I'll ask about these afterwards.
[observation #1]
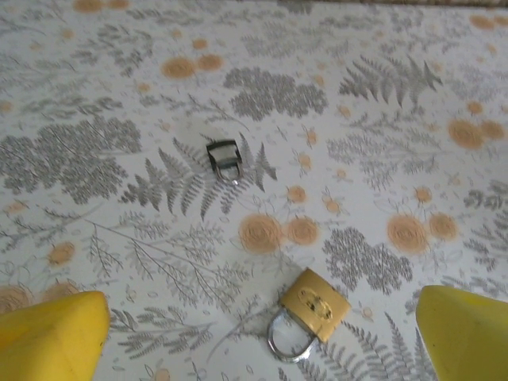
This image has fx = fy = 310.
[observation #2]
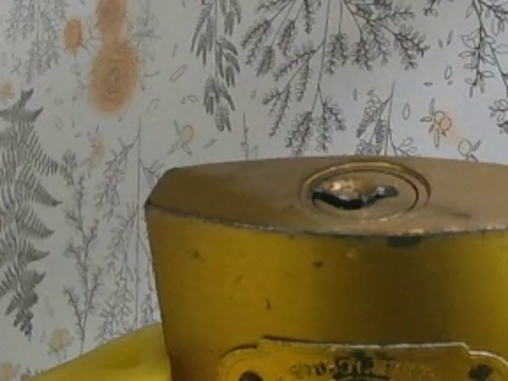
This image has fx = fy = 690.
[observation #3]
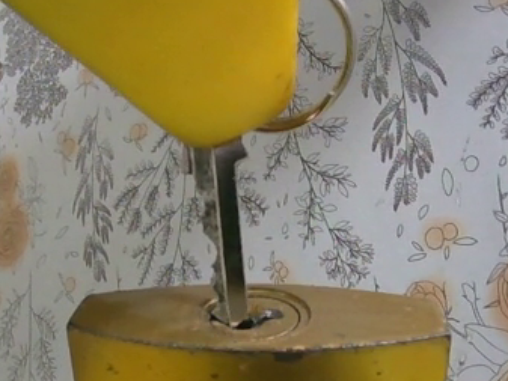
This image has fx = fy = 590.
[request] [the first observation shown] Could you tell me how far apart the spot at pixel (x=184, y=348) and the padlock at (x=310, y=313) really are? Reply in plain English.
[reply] The 3D distance between the spot at pixel (x=184, y=348) and the padlock at (x=310, y=313) comes to 4.0 inches.
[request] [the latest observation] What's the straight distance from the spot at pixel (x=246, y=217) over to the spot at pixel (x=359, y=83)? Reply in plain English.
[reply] The vector from the spot at pixel (x=246, y=217) to the spot at pixel (x=359, y=83) has a length of 3.2 inches.
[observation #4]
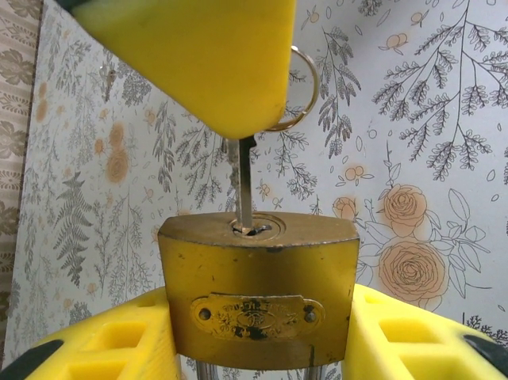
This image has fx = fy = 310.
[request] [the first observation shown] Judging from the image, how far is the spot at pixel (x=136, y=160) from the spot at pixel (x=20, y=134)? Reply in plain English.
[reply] The 3D distance between the spot at pixel (x=136, y=160) and the spot at pixel (x=20, y=134) comes to 5.0 inches.
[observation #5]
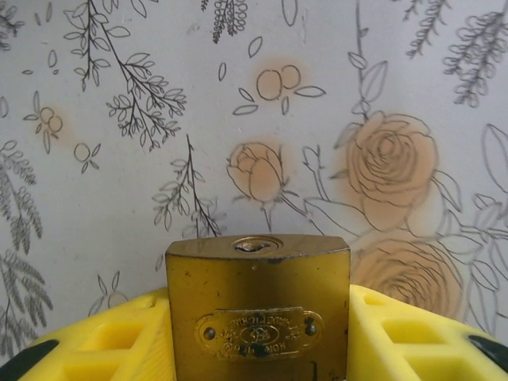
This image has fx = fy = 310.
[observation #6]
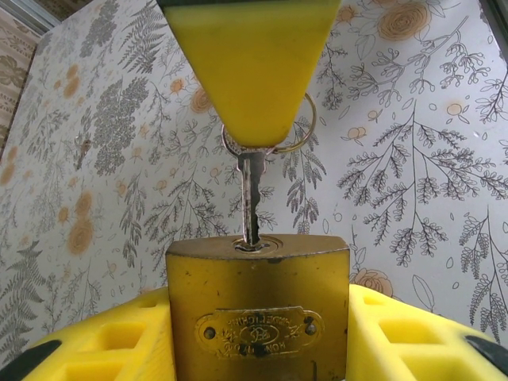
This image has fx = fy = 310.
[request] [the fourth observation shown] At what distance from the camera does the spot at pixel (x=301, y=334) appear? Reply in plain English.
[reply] The distance from the camera to the spot at pixel (x=301, y=334) is 2.9 inches.
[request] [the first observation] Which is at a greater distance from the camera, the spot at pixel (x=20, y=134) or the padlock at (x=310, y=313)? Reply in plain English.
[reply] Of the spot at pixel (x=20, y=134) and the padlock at (x=310, y=313), the camera is farther from the spot at pixel (x=20, y=134).
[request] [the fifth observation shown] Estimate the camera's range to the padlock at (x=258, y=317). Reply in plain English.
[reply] From where the picture was taken, the padlock at (x=258, y=317) is about 2.9 inches away.
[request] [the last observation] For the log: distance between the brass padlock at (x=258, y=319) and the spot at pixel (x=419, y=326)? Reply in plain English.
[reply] The vector from the brass padlock at (x=258, y=319) to the spot at pixel (x=419, y=326) has a length of 1.4 inches.
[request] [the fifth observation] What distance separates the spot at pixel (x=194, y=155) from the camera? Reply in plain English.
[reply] The camera is separated from the spot at pixel (x=194, y=155) by 3.8 inches.
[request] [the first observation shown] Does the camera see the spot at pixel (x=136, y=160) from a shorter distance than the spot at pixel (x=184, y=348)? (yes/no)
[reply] No
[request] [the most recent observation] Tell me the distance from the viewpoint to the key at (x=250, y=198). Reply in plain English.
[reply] Measured from the camera, the key at (x=250, y=198) is 3.3 inches away.
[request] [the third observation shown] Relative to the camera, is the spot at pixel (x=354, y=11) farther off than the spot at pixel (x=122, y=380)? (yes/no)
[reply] Yes
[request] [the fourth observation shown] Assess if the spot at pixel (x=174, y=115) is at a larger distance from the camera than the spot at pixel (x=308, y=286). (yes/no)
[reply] Yes
